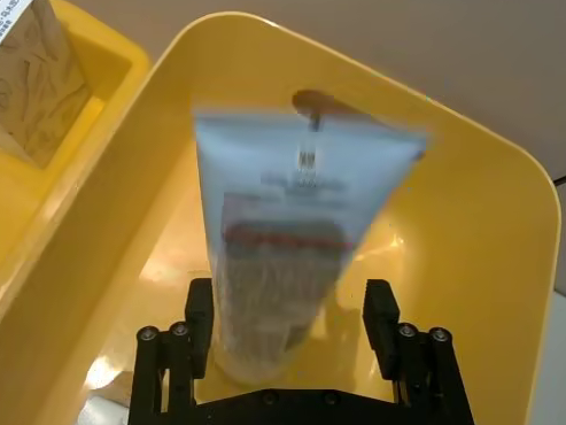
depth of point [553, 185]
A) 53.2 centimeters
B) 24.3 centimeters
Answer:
B
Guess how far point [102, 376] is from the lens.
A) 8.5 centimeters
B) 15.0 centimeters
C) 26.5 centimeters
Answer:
C
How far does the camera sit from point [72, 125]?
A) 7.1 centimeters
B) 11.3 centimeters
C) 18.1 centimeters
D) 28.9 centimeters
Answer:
D
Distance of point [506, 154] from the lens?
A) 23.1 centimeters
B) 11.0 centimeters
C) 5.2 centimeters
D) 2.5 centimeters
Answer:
A
